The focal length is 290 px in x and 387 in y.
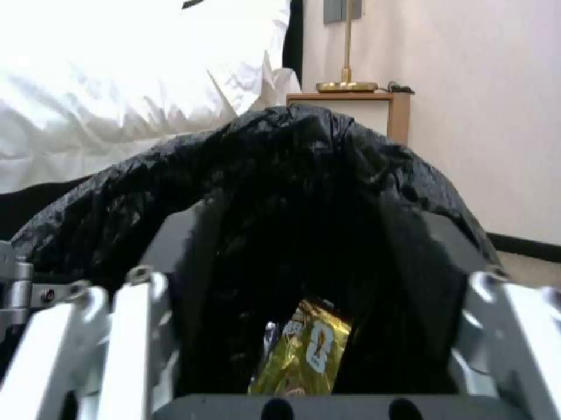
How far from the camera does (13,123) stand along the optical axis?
0.447m

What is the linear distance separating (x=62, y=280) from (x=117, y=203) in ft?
0.159

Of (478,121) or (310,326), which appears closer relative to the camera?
(310,326)

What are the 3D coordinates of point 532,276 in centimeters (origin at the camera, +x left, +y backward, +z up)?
(-82.0, -91.8, -16.0)

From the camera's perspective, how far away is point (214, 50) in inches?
32.23

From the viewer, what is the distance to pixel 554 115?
0.937 meters

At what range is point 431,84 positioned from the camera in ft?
3.668

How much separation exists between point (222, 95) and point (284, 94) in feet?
1.437

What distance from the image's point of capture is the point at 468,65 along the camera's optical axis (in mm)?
1042

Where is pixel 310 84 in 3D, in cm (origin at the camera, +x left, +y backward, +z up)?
(-14.4, -139.0, 46.7)

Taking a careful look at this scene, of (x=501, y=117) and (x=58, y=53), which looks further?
(x=501, y=117)

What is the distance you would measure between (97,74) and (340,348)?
0.596 metres

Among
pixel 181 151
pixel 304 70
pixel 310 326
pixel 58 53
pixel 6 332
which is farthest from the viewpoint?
pixel 304 70

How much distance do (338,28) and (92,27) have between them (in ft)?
3.324

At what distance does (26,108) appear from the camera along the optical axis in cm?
45.9

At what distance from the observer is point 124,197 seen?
20.1 cm

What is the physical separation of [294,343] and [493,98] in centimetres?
114.2

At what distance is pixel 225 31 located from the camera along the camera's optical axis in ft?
3.821

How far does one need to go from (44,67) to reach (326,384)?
58.5 centimetres

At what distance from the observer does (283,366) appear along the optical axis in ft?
0.847

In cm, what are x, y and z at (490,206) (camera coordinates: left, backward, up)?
(-79.6, -106.7, 1.4)

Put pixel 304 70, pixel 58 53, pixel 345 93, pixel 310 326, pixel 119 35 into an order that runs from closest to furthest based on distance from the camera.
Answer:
pixel 310 326 → pixel 58 53 → pixel 119 35 → pixel 345 93 → pixel 304 70
